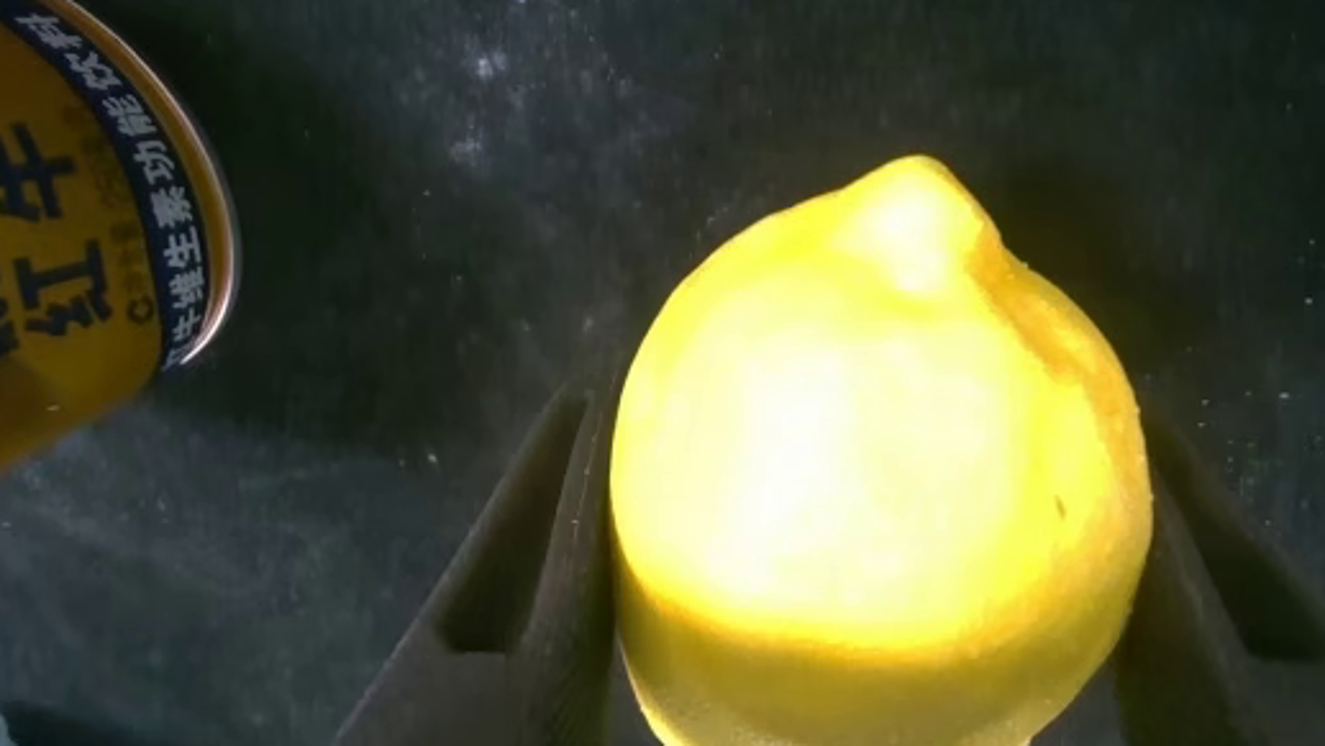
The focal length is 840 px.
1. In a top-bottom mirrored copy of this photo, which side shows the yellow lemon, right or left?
Right
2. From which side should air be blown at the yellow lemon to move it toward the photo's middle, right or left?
Right
